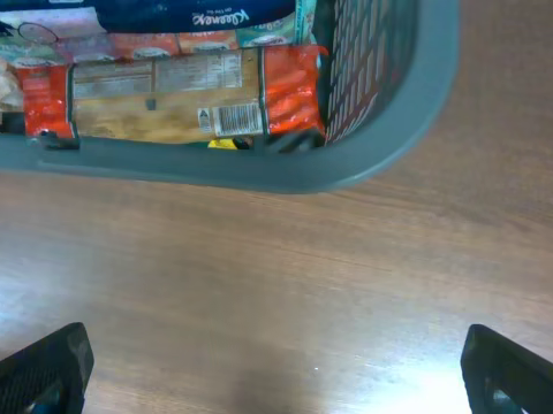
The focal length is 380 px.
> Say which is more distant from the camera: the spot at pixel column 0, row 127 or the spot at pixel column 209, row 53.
The spot at pixel column 0, row 127
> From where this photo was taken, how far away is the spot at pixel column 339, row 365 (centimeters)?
41.5cm
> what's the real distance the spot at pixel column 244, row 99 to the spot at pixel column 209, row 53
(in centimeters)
5.4cm
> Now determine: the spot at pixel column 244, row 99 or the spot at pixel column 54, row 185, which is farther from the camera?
The spot at pixel column 54, row 185
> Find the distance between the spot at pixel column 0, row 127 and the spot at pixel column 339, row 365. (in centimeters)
45.4cm
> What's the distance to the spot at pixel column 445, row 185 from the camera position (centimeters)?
42.3cm
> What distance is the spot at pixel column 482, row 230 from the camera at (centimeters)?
41.6cm
